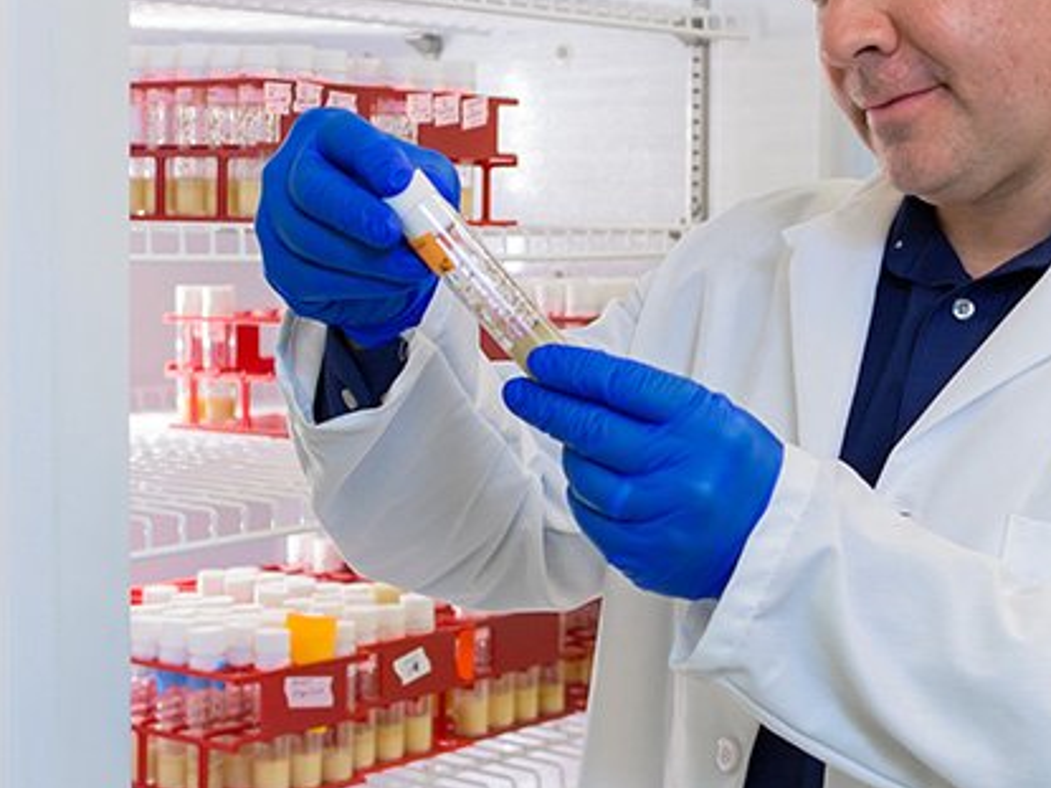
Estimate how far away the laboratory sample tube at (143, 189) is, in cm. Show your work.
Edges: (143, 151), (143, 219)
True size ~ 8.0 cm
Apparent size = 219 - 151 = 68 px
Focal length ~ 1900 px
Distance = focal length * true size / apparent size = 1900 * 8.0 / 68 = 223.5 cm
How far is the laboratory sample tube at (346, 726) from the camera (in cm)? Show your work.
Edges: (347, 627), (338, 783)
True size ~ 18.6 cm
Apparent size = sqrt((347 - 338)**2 + (783 - 627)**2) = 156 px
Distance = focal length * true size / apparent size = 1900 * 18.6 / 156 = 226.5 cm
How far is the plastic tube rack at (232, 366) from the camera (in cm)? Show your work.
Edges: (236, 310), (236, 433)
True size ~ 15.9 cm
Apparent size = 433 - 310 = 123 px
Distance = focal length * true size / apparent size = 1900 * 15.9 / 123 = 245.6 cm
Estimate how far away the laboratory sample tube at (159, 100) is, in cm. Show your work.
Edges: (160, 44), (153, 145)
True size ~ 11.8 cm
Apparent size = sqrt((160 - 153)**2 + (145 - 44)**2) = 101 px
Distance = focal length * true size / apparent size = 1900 * 11.8 / 101 = 222.0 cm
